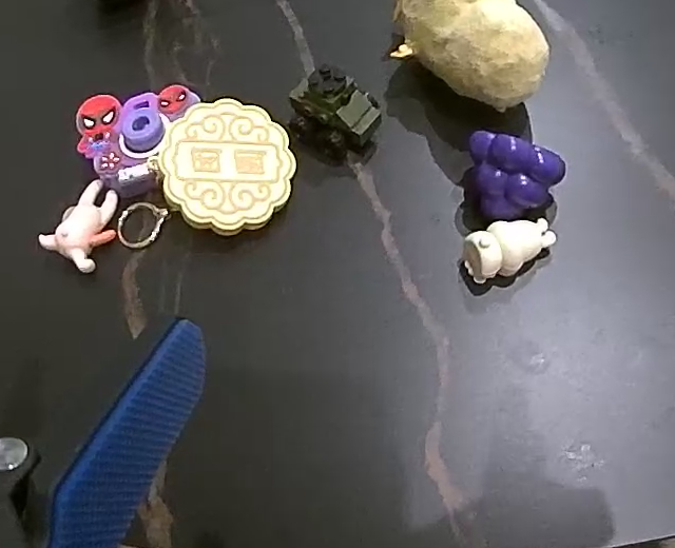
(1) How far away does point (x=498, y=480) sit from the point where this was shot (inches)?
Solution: 8.4
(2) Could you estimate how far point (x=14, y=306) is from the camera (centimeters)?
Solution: 26.6
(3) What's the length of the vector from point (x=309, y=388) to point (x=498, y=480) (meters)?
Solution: 0.074
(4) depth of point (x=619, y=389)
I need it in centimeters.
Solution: 21.8
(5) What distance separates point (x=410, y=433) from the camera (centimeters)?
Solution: 22.4
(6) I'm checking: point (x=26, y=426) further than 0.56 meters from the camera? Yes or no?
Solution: no
